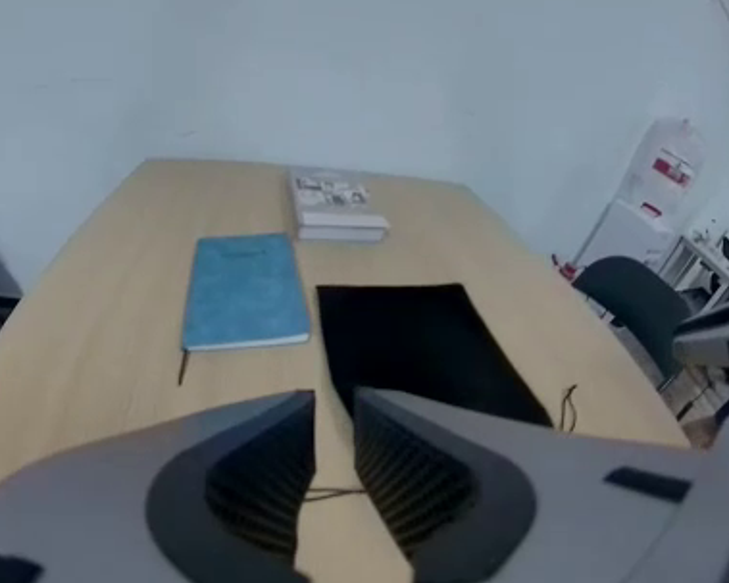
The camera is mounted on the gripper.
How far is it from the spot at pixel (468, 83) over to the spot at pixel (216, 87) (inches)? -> about 28.0 inches
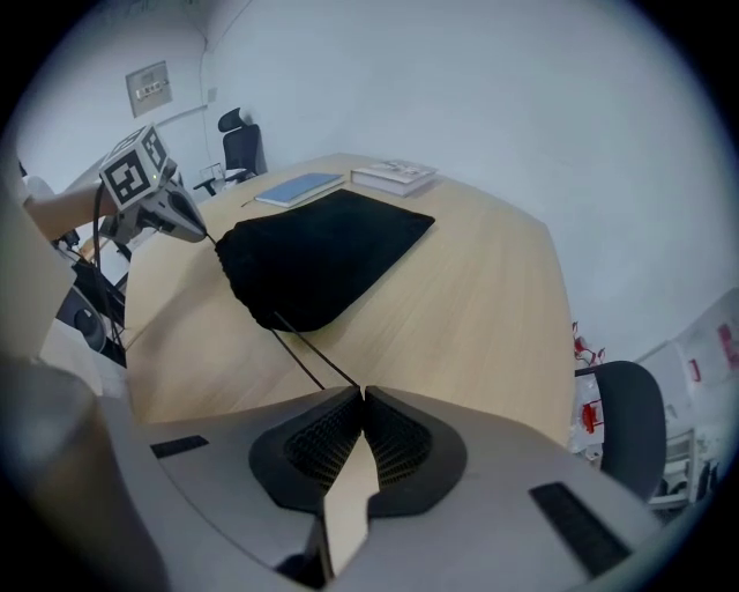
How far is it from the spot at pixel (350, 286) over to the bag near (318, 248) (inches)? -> about 3.4 inches
